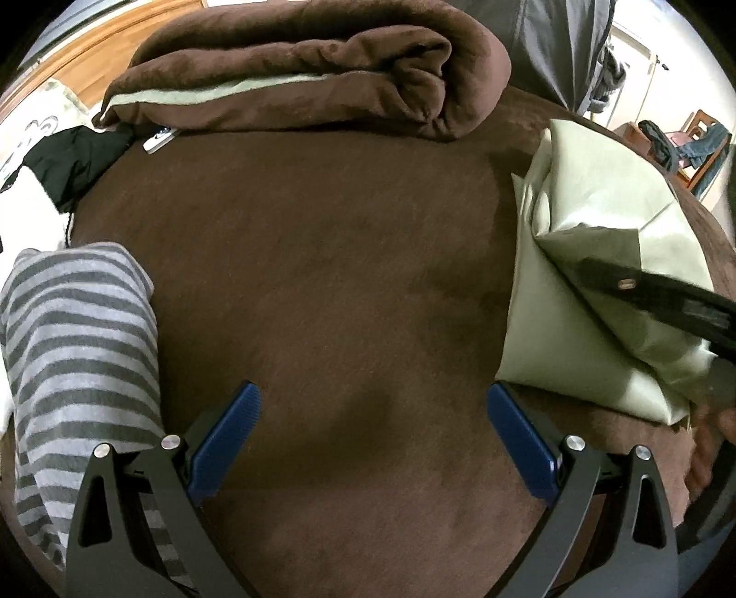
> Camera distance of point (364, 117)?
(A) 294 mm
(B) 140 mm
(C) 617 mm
(A)
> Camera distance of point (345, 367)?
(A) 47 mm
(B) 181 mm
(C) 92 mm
(B)
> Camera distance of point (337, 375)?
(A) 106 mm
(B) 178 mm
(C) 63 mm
(B)
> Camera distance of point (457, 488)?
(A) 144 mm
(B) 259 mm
(A)
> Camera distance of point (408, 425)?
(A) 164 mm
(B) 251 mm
(A)
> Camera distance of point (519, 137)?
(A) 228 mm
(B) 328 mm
(B)
